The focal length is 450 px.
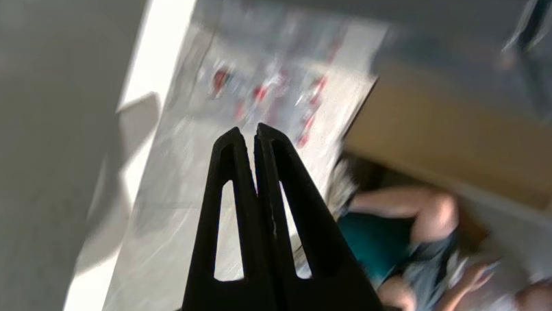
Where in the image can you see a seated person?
(469, 279)

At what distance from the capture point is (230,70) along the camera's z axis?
1203mm

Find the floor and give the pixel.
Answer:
(198,175)

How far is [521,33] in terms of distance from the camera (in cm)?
46.8

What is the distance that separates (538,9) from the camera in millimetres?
451

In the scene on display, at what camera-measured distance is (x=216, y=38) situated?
122.4 centimetres
